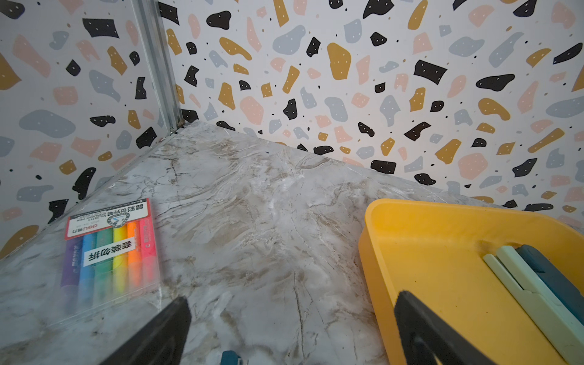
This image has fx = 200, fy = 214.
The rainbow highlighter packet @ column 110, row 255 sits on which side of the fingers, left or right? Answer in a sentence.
The answer is left.
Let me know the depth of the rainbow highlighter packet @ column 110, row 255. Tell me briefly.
9 inches from the camera.
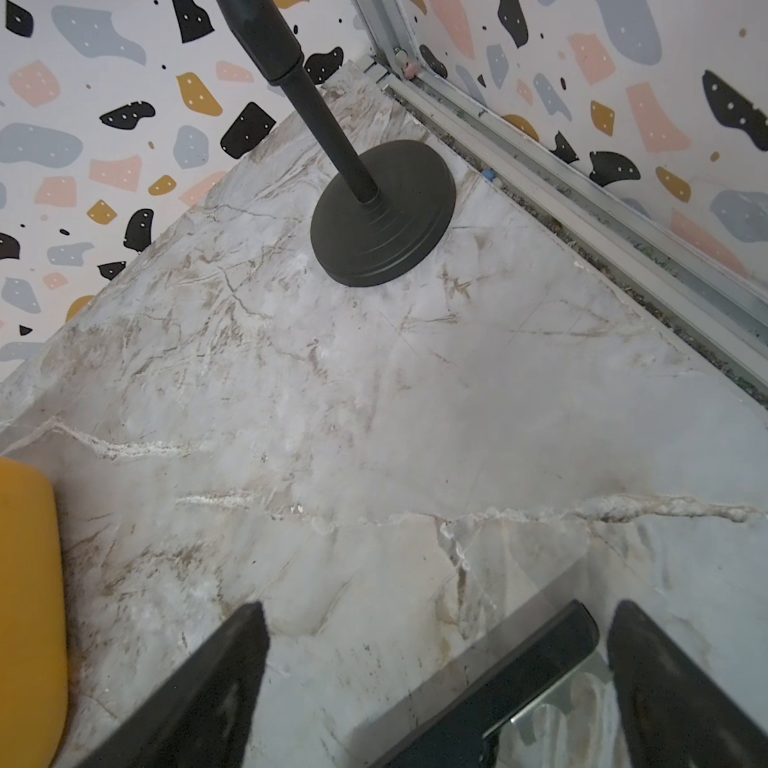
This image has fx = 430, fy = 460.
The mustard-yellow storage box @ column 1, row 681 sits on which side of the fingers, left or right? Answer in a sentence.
The answer is left.
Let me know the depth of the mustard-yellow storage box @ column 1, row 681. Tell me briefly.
9 inches from the camera.
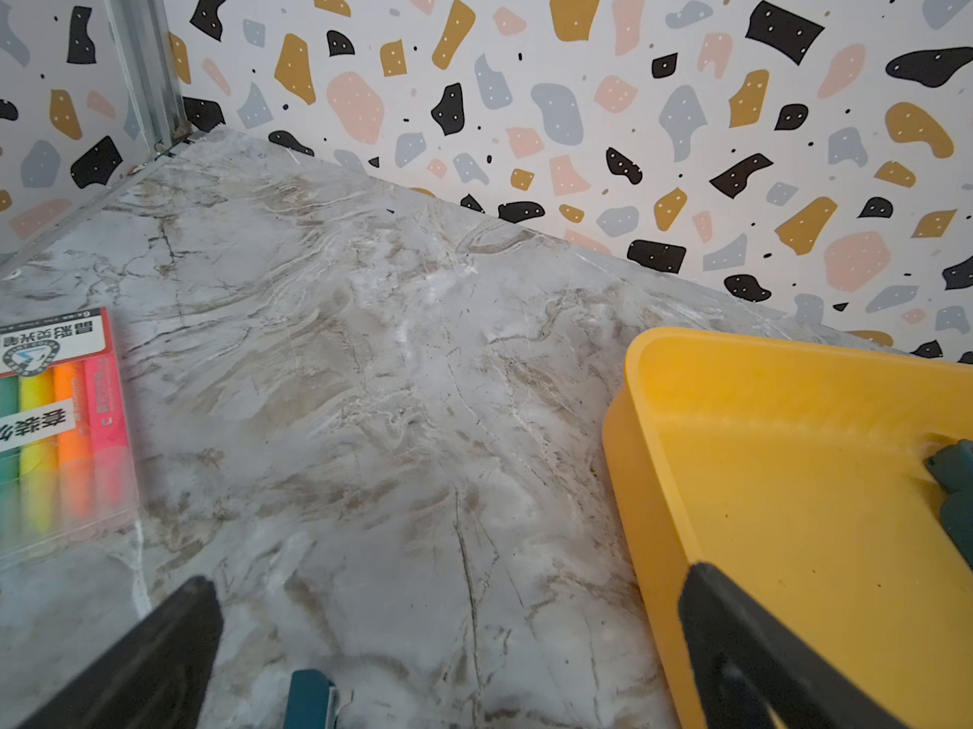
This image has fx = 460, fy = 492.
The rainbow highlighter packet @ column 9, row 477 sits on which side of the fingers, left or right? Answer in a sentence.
The answer is left.
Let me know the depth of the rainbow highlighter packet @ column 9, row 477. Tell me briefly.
8 inches from the camera.
